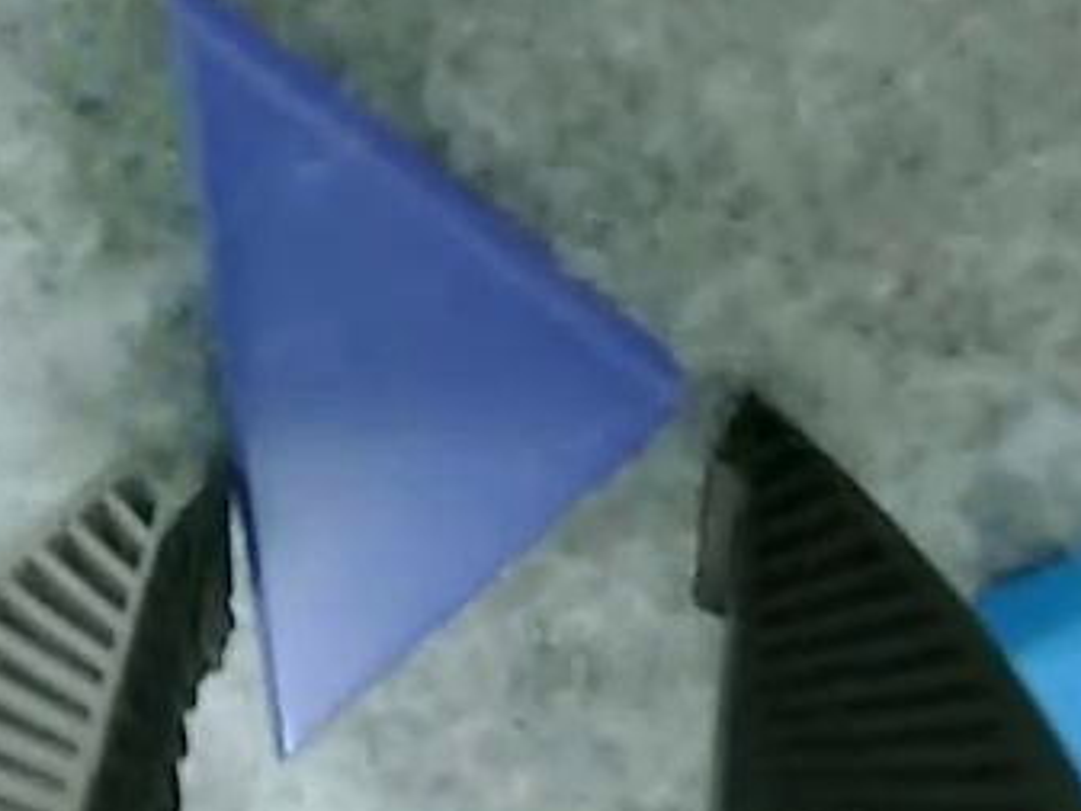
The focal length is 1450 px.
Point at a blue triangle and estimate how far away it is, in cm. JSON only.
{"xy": [431, 389], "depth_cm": 10.7}
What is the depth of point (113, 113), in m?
0.10
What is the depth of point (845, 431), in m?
0.12
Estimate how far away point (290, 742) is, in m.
0.12
